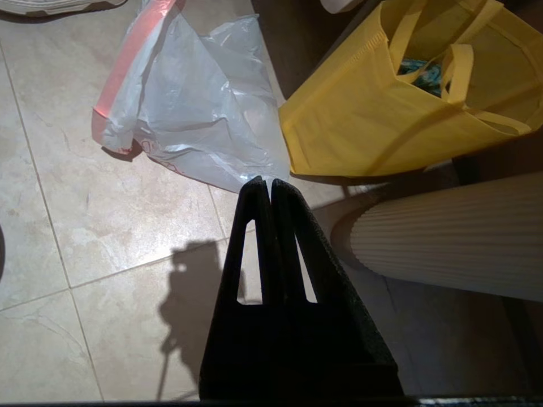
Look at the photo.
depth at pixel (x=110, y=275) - 26.0 in
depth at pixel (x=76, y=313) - 25.1 in
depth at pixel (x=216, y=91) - 21.7 in
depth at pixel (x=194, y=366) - 26.9 in
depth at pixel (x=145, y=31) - 17.1 in
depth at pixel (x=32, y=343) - 24.2 in
